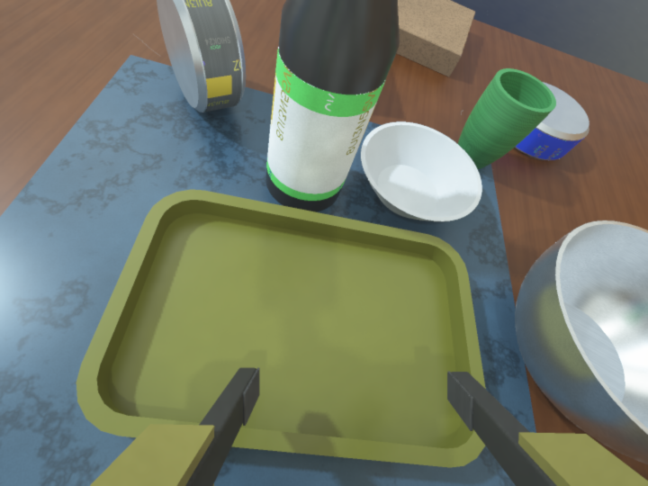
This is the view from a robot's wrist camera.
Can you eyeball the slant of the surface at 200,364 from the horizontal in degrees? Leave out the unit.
0

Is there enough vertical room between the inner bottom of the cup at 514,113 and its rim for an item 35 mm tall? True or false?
True.

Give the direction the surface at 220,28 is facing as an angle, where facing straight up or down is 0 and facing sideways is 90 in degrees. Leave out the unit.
45

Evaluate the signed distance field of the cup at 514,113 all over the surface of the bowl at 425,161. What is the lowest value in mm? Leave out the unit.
18

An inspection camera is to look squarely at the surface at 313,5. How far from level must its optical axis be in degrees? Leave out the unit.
26

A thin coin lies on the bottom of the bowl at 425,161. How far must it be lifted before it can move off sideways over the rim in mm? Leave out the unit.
26

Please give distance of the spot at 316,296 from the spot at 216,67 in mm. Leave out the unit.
163

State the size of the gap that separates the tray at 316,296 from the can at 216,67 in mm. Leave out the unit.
73

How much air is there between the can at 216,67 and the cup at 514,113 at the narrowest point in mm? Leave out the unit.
185

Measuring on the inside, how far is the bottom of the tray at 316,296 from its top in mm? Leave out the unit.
15

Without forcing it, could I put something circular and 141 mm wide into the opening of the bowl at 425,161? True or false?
False.

